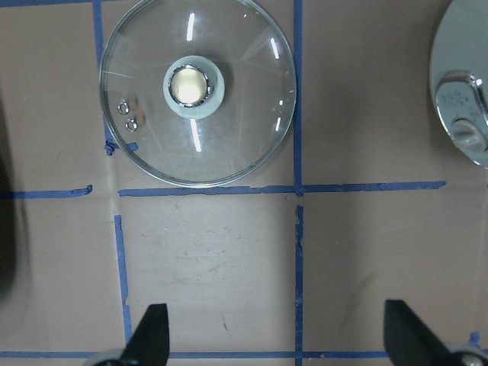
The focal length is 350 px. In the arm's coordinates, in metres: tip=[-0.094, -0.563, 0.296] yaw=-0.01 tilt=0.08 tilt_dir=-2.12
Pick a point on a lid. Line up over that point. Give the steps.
Lid: pixel (229, 137)
Going straight down, the gripper lands at: (265, 188)
Error right in the image ≈ -0.046 m
Error up in the image ≈ 0.065 m
Image right, in the arm's axes = (cos(yaw), sin(yaw)) = (cos(-0.01), sin(-0.01)) = (1.000, -0.010)
Image up, in the arm's axes = (-sin(yaw), cos(yaw)) = (0.010, 1.000)
Move = error right · image right + error up · image up = -0.046 · (1.000, -0.010) + 0.065 · (0.010, 1.000) = (-0.045, 0.065) m
Target = tip + move = (-0.094, -0.563) + (-0.045, 0.065) = (-0.139, -0.498) m
Length of the move = √((-0.045)² + 0.065²) = 0.079 m
Lined up before the move (within 0.02 m)? 0.079 ≥ 0.02, so no
